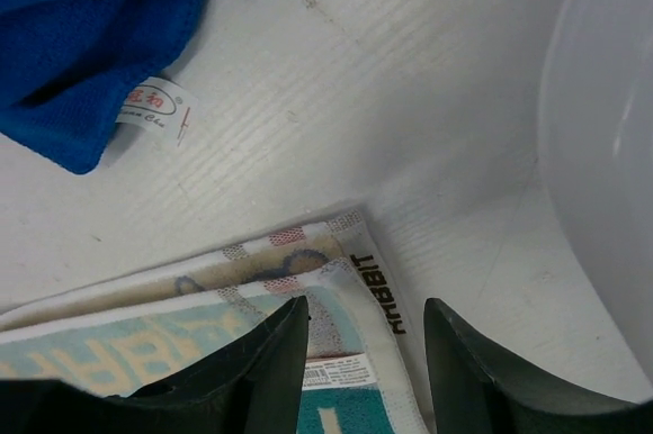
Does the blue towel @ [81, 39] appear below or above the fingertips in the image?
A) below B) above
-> B) above
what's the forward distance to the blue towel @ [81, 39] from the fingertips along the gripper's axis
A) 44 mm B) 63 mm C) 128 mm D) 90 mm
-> B) 63 mm
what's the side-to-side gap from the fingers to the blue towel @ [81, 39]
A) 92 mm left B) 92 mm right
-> A) 92 mm left
